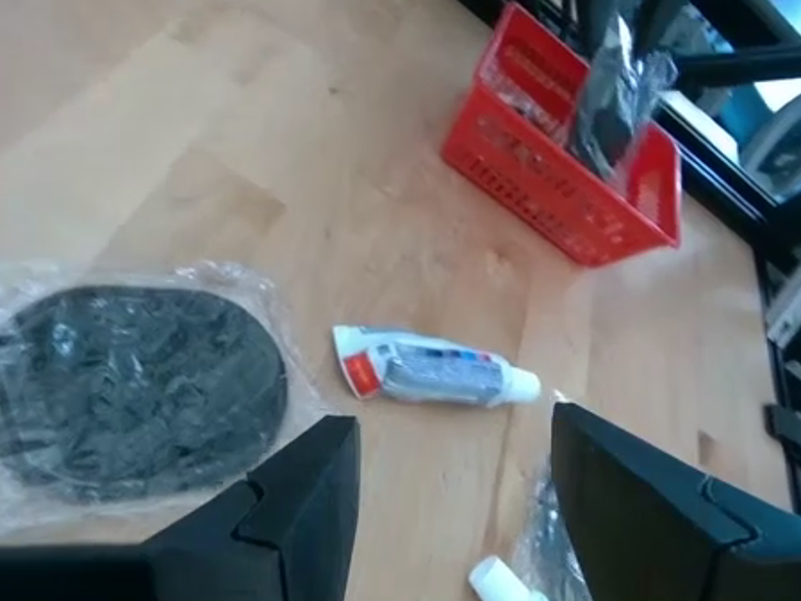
Input: Counting pixel columns from the left edge, does the bagged dark disc come after the middle column?
Output: no
Input: In a frame centered on the bagged dark disc with image x pointing right, is the x coordinate of the white toothpaste tube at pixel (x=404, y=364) negative or positive?
Output: positive
